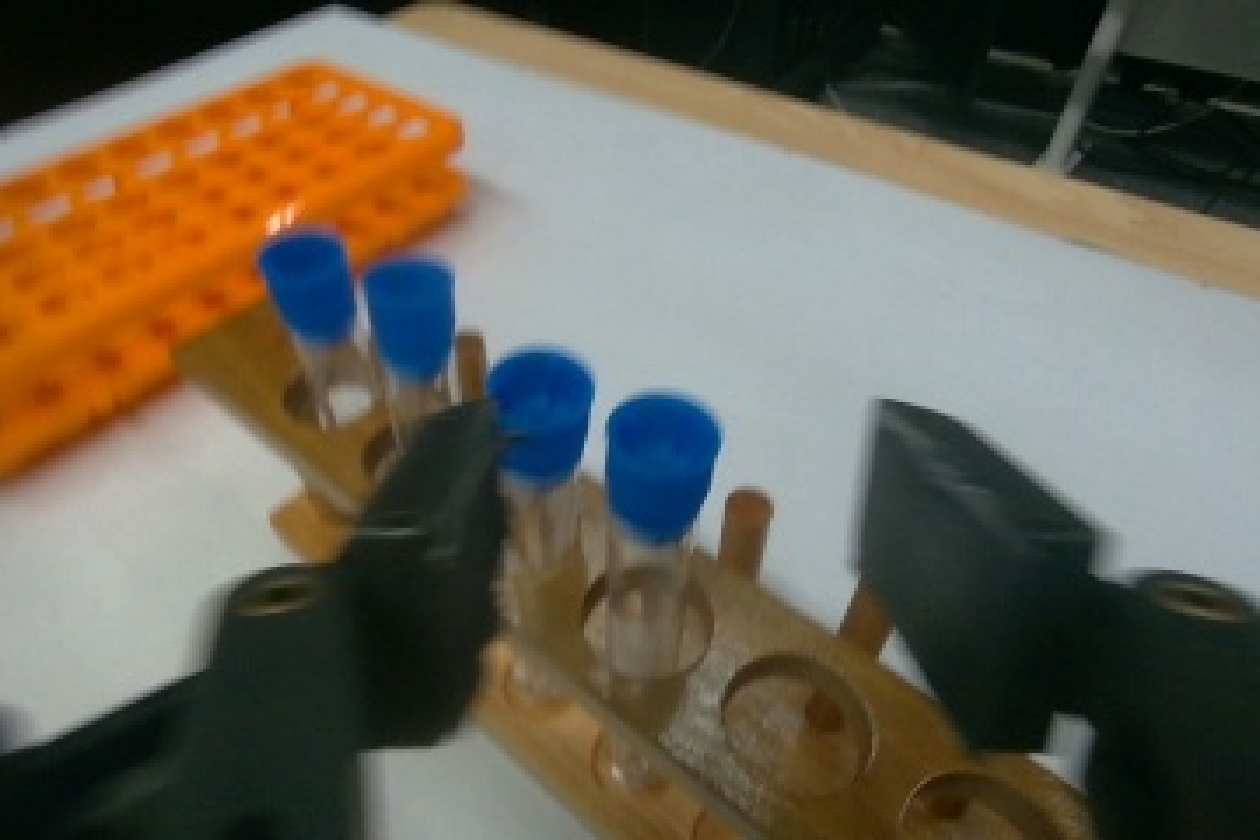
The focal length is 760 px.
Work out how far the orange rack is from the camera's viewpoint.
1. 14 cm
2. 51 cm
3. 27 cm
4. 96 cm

3

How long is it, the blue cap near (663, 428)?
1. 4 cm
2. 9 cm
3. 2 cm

3

